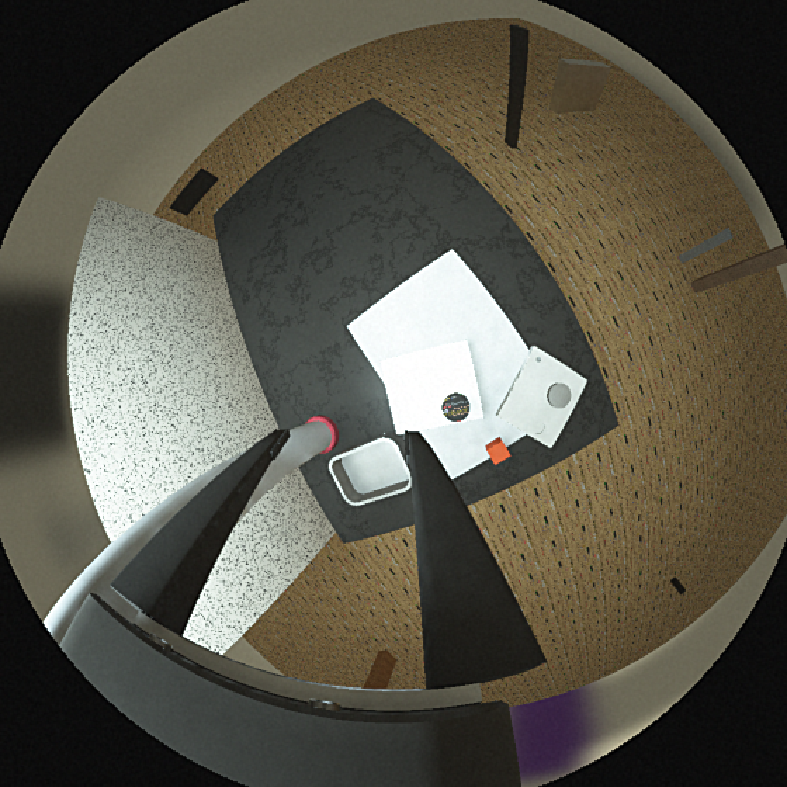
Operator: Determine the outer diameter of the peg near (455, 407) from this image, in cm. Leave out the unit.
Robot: 5.3
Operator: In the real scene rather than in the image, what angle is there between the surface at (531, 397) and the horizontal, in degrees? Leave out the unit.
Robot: 0
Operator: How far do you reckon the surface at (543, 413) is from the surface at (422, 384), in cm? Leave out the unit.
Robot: 24.8
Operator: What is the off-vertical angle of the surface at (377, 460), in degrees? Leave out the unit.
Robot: 90
